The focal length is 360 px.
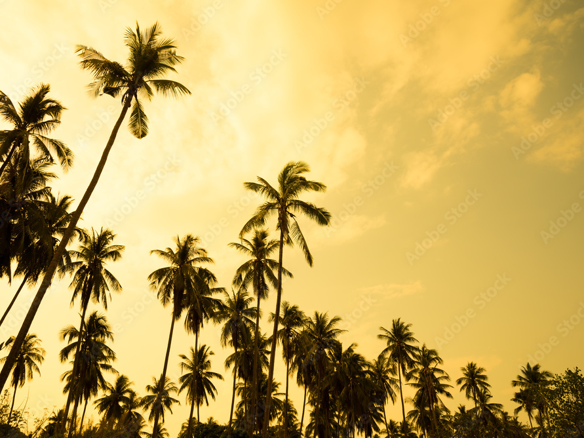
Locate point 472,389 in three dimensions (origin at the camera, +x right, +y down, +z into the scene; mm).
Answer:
(27321, 25841, 55207)

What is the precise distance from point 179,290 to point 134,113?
1599cm

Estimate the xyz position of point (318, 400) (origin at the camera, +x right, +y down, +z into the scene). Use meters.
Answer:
(2.61, 18.23, 36.32)

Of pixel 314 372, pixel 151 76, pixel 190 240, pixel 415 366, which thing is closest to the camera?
pixel 151 76

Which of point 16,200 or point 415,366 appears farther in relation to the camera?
point 415,366

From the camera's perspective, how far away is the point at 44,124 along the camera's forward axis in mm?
17316

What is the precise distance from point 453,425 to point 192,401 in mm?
24010

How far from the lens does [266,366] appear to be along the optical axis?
4001 centimetres

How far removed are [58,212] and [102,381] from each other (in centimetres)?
2665

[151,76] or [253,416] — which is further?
[253,416]

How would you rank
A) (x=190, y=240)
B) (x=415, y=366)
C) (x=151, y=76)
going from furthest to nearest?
(x=415, y=366) → (x=190, y=240) → (x=151, y=76)

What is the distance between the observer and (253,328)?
36.1 m

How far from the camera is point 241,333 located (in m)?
34.1

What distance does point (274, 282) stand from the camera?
30.0 metres

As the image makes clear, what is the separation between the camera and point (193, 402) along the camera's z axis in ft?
110

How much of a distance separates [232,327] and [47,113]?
2369 centimetres

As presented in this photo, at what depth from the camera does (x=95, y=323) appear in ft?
116

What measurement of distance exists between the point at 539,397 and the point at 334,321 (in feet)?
63.9

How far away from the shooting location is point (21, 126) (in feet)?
56.2

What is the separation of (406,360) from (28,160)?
45526mm

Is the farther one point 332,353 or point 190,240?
point 332,353

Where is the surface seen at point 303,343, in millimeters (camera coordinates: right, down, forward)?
(1113, 11897, 34672)

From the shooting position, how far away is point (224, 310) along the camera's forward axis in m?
35.6
